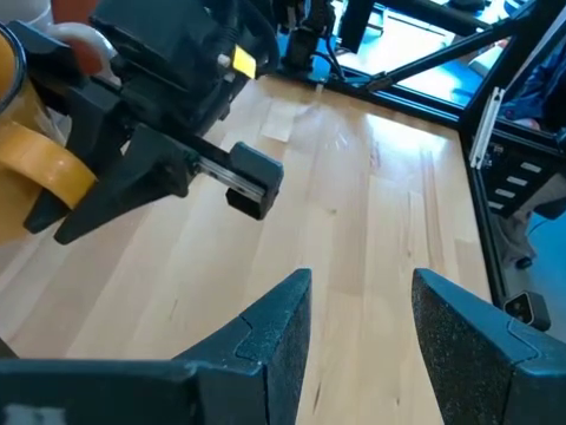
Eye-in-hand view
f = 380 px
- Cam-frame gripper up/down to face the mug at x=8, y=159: up
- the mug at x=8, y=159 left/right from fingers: 6.7 in left
